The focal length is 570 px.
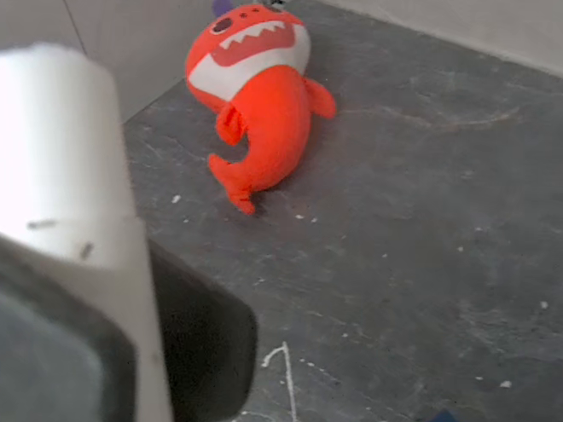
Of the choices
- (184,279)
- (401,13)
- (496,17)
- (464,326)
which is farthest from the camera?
(401,13)

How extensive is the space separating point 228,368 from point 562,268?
428 mm

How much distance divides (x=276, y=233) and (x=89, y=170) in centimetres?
45.6

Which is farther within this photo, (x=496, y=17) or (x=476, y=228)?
(x=496, y=17)

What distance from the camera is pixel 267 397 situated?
0.409 metres

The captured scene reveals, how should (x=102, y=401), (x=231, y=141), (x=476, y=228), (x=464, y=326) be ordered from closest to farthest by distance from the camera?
1. (x=102, y=401)
2. (x=464, y=326)
3. (x=476, y=228)
4. (x=231, y=141)

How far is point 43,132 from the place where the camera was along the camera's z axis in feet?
0.205

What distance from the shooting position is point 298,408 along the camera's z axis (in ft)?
1.314

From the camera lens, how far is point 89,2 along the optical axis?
2.237ft

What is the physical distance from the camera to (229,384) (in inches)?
3.14

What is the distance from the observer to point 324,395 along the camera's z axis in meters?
0.403

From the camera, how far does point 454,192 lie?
0.520 metres

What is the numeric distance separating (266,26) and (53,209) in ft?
1.800

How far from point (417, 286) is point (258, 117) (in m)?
0.206

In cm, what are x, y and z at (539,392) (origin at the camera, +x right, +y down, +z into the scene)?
(16.7, 11.4, 38.7)

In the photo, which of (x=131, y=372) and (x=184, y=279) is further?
(x=184, y=279)

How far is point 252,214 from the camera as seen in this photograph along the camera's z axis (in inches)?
21.23

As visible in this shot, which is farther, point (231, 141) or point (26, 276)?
point (231, 141)

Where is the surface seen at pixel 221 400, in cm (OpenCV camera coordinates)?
(-0.9, 2.6, 8.0)

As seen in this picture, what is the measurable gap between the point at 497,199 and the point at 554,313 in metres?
0.112

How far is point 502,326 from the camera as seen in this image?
42.4 cm

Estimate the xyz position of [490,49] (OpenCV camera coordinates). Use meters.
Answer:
(0.210, -0.151, 0.649)

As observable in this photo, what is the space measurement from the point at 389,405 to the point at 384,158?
24.1 centimetres
